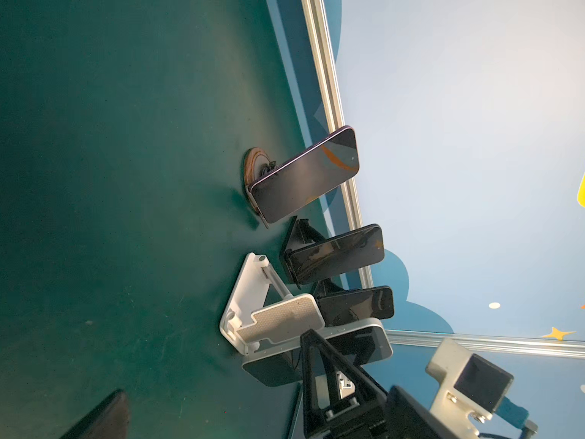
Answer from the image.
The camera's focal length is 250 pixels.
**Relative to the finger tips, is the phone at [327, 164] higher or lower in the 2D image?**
The phone at [327, 164] is higher in the 2D image.

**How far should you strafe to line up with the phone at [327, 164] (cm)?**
I'd say 9 cm right.

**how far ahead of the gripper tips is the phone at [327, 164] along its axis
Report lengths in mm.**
About 261 mm.

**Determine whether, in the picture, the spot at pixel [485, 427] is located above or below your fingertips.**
The spot at pixel [485, 427] appears below the fingertips in the picture.

